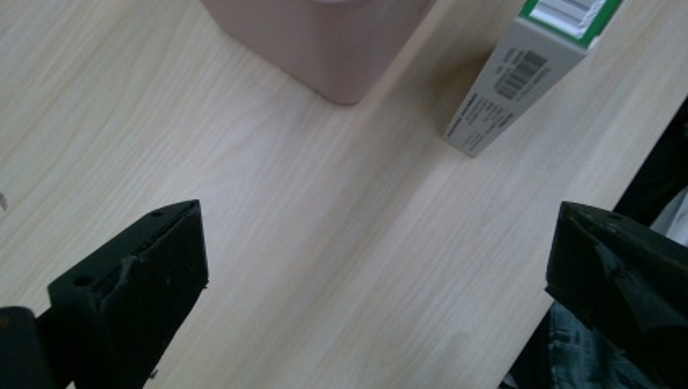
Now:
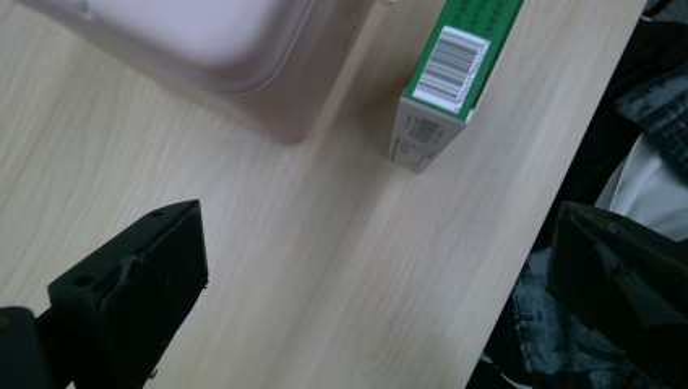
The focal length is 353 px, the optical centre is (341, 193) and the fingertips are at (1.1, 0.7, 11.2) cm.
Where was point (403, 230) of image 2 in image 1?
[446, 215]
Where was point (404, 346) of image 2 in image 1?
[422, 350]
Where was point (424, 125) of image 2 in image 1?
[524, 65]
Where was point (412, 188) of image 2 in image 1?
[463, 172]
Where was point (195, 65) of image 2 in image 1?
out of view
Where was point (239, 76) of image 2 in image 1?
out of view
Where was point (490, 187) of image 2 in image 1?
[547, 183]
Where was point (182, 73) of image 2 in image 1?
out of view
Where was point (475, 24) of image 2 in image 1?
out of view
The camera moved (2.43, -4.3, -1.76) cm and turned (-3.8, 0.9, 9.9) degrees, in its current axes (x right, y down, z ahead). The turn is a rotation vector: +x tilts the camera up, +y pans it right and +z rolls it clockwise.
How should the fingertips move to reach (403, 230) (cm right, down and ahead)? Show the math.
In image 1: (446, 215)
Lens distortion: small
Corrected for the turn = (446, 215) rotated by (3.8, -0.9, -9.9) degrees = (440, 174)
Disparity in y = 174 - 230 = -56 px
Pixels from centre = 174 - 193 = -19 px
Depth = (focal length * move down - pixels from centre * move ahead) / disparity = (353 * (-4.3) - (-19) * (-1.76)) / (-56) = (-1517.9 - 33.44) / (-56) = -1551.34 / (-56) = 27.7 cm
Right of the camera = (x - centre x) * depth / focal length = (403 - 341) * 27.7 / 353 = 4.9 cm
Down from the camera = (y - centre y) * depth / focal length = (230 - 193) * 27.7 / 353 = 2.9 cm
Offset = (right, down, depth) - fingertips = (4.9, 2.9, 27.7) - (1.1, 0.7, 11.2) = (3.8, 2.2, 16.5) cm
Would closing now pinch that exact spot? no
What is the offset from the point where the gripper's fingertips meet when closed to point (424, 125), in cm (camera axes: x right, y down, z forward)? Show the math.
In image 1: (524, 65)
Lens distortion: small
Corrected for the turn = (524, 65) rotated by (3.8, -0.9, -9.9) degrees = (495, 9)
Disparity in y = 9 - 125 = -116 px
Pixels from centre = 9 - 193 = -184 px
Depth = (focal length * move down - pixels from centre * move ahead) / disparity = (353 * (-4.3) - (-184) * (-1.76)) / (-116) = (-1517.9 - 323.84) / (-116) = -1841.74 / (-116) = 15.9 cm
Right of the camera = (x - centre x) * depth / focal length = (424 - 341) * 15.9 / 353 = 3.7 cm
Down from the camera = (y - centre y) * depth / focal length = (125 - 193) * 15.9 / 353 = -3.1 cm
Offset = (right, down, depth) - fingertips = (3.7, -3.1, 15.9) - (1.1, 0.7, 11.2) = (2.6, -3.8, 4.7) cm
Would closing now pinch that exact spot? no
